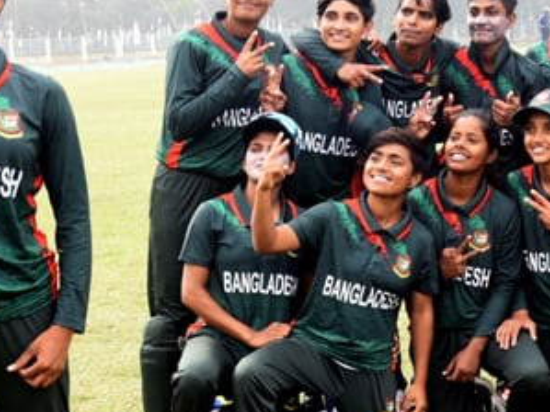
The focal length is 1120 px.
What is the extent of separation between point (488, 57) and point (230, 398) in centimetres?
214

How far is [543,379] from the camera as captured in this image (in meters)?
4.81

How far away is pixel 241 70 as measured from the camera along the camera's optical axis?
489 centimetres

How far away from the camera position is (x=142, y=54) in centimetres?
7031

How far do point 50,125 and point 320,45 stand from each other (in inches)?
85.7

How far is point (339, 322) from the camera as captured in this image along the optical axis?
4.84 metres

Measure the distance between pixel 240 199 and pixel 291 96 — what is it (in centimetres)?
73

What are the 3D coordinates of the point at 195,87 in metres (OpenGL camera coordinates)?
(-0.36, 0.54, -5.13)

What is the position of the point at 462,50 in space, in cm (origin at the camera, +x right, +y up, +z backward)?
(97, 80, -571)

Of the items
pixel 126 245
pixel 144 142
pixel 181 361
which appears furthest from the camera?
pixel 144 142

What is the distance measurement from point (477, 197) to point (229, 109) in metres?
1.22

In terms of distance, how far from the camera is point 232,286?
4.88 meters

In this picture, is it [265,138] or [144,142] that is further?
[144,142]

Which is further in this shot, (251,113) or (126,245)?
(126,245)

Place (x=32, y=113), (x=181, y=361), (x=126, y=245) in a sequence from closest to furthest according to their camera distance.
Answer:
(x=32, y=113), (x=181, y=361), (x=126, y=245)

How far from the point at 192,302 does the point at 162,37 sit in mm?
76708

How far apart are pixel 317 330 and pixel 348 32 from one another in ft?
4.72

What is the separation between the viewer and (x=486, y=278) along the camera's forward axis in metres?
5.16

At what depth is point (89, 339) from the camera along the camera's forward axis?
7346 millimetres

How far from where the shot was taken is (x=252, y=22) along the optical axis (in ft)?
17.0

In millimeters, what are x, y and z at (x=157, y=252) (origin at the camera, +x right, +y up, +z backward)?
(-541, -216, -5260)

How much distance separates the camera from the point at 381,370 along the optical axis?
4840 millimetres
